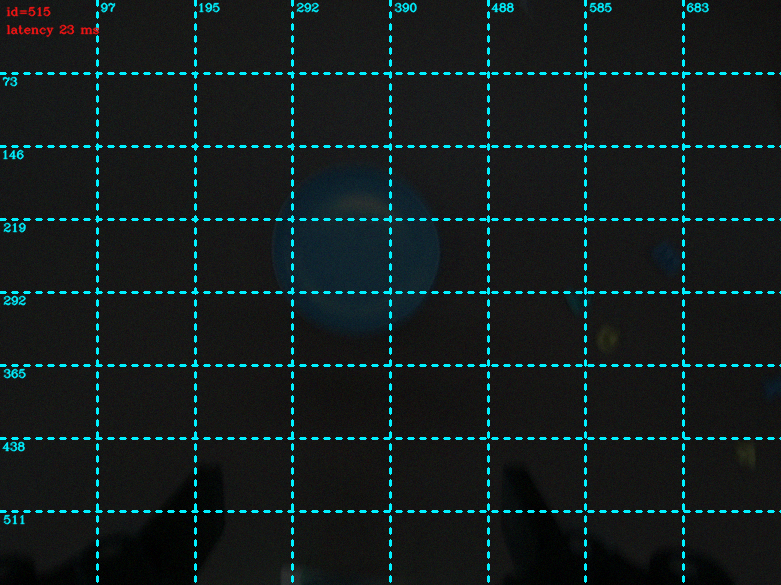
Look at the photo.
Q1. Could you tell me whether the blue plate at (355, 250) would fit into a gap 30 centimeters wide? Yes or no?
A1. Yes

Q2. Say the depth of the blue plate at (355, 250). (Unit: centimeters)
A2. Around 57.5 centimeters

